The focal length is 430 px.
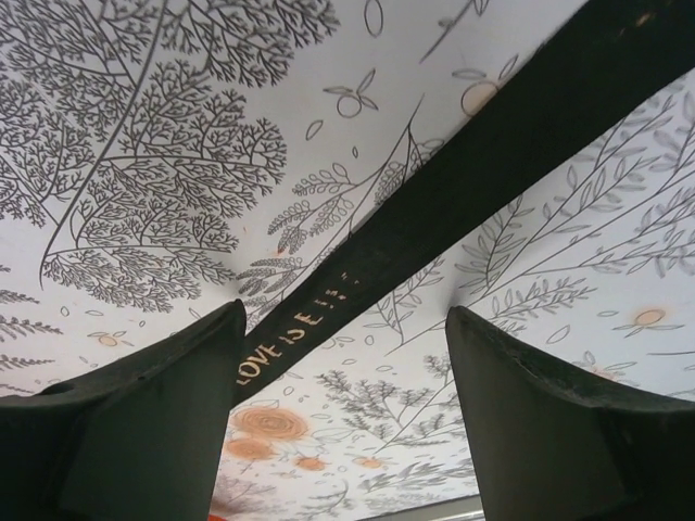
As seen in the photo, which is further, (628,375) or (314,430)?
(314,430)

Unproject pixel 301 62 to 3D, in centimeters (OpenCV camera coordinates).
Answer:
(-1.1, -4.4, 9.5)

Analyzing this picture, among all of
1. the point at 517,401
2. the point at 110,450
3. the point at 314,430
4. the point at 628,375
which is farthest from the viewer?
the point at 314,430

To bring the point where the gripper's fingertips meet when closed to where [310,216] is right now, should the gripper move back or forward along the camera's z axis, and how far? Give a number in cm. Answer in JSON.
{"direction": "back", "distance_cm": 2.4}

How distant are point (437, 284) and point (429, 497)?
0.22m

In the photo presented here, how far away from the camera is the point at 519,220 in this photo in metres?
0.12

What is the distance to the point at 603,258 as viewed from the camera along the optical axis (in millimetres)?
129

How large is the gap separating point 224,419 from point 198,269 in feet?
0.16

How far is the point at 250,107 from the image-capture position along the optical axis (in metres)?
0.10

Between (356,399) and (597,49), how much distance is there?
0.17 m

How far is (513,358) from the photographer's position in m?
0.10

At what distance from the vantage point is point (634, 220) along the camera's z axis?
0.388 feet

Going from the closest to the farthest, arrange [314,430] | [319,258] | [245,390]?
[319,258], [245,390], [314,430]

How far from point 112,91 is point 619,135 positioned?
0.403ft

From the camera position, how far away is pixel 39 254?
5.73 inches

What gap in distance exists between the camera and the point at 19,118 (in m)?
0.11

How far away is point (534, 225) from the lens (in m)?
0.12

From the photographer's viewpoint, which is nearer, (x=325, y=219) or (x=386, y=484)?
(x=325, y=219)

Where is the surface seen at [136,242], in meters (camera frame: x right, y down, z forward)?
(-0.069, -0.005, 0.138)

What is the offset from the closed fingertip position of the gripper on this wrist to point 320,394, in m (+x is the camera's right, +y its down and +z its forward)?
(-0.012, 0.044, 0.050)

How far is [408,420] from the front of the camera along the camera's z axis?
21.2cm

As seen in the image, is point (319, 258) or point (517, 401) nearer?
point (517, 401)

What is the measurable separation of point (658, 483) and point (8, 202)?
16.9 centimetres

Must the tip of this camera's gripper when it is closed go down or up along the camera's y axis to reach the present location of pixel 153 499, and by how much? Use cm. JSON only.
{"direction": "down", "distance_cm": 2.8}

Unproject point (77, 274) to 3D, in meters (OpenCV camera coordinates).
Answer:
(-0.097, 0.005, 0.151)

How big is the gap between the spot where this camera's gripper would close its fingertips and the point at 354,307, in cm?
0.5

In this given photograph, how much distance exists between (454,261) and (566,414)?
0.07 m
